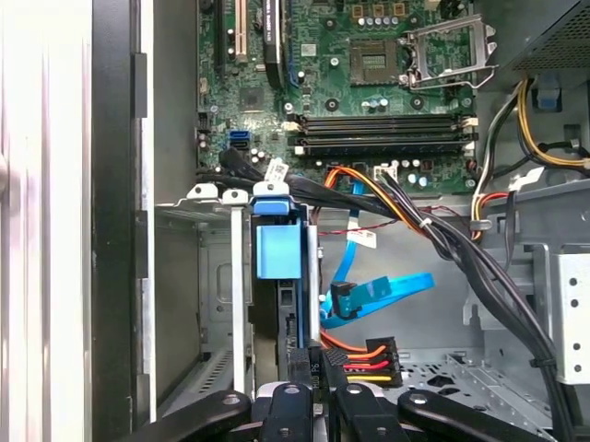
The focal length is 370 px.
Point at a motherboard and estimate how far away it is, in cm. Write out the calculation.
Position in the image: (304, 87)
Edges: (198, 98), (473, 98)
Size in the image = 473 - 198 = 275 px
Actual size ≈ 24.2 cm
Distance = focal length * actual size / size in the image = 370 * 24.2 / 275 = 32.6 cm
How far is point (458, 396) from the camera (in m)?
0.254
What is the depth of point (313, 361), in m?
0.160
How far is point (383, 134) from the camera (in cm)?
31.3
